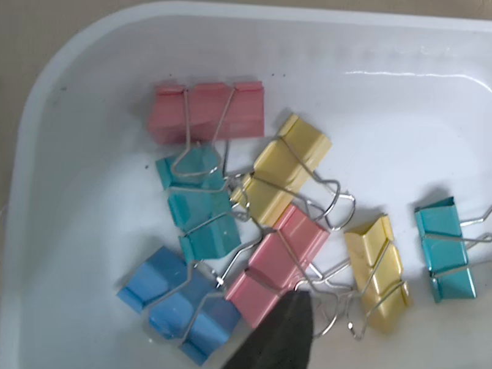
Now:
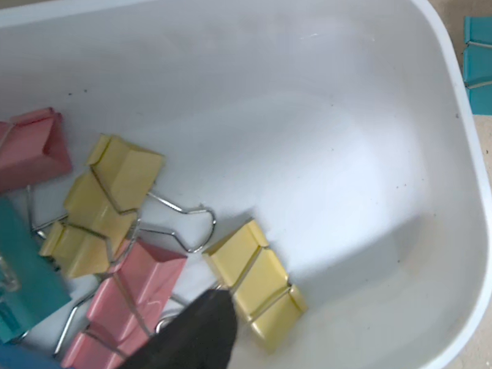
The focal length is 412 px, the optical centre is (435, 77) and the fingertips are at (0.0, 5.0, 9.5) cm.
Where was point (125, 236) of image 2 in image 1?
[290, 201]
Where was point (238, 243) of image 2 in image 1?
[376, 232]
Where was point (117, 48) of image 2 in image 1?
[330, 49]
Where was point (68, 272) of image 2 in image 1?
[255, 219]
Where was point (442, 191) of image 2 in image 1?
out of view
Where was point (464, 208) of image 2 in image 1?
out of view
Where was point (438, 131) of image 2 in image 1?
out of view
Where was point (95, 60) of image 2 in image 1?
[308, 54]
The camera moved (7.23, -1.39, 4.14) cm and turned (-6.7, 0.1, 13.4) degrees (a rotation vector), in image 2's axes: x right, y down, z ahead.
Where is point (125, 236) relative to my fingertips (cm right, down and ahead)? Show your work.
In image 1: (290, 201)
Lens distortion: small
Corrected for the turn = (290, 201) rotated by (6.7, -0.1, -13.4) degrees = (320, 179)
Parallax in x = 320 − 125 = 195 px
Pixels from centre = 320 − 435 = -115 px
Depth = (focal length × move right − pixels from centre × move ahead) / parallax = (412 × 7.23 − (-115) × 4.14) / 195 = (2978.76 − (-476.1)) / 195 = 3454.86 / 195 = 17.7 cm
Right of the camera ≈ -13.3 cm
Down from the camera ≈ 6.4 cm
Offset = (right, down, depth) − fingertips = (-13.3, 6.4, 17.7) − (0.0, 5.0, 9.5) = (-13.3, 1.4, 8.2) cm
Between the fingers? no
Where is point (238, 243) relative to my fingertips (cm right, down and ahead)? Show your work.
In image 1: (376, 232)
Lens distortion: small
Corrected for the turn = (376, 232) rotated by (6.7, -0.1, -13.4) degrees = (408, 189)
Parallax in x = 408 − 238 = 170 px
Pixels from centre = 408 − 435 = -27 px
Depth = (focal length × move right − pixels from centre × move ahead) / parallax = (412 × 7.23 − (-27) × 4.14) / 170 = (2978.76 − (-111.78)) / 170 = 3090.54 / 170 = 18.2 cm
Right of the camera ≈ -8.7 cm
Down from the camera ≈ 6.9 cm
Offset = (right, down, depth) − fingertips = (-8.7, 6.9, 18.2) − (0.0, 5.0, 9.5) = (-8.7, 1.9, 8.7) cm
Between the fingers? no
